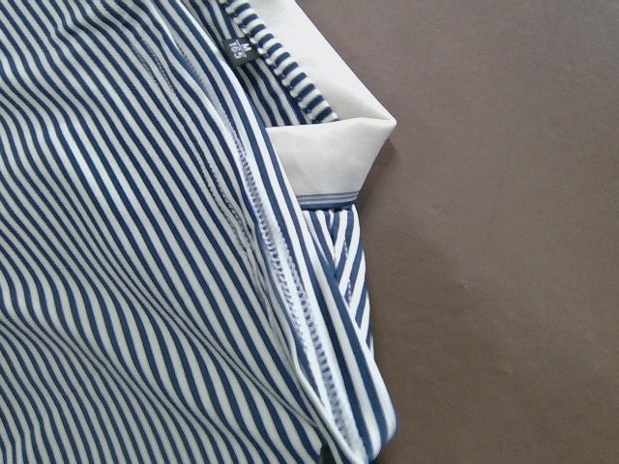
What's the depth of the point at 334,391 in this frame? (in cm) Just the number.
16.8
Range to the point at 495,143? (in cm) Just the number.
20.3
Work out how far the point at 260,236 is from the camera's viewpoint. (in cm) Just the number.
18.2
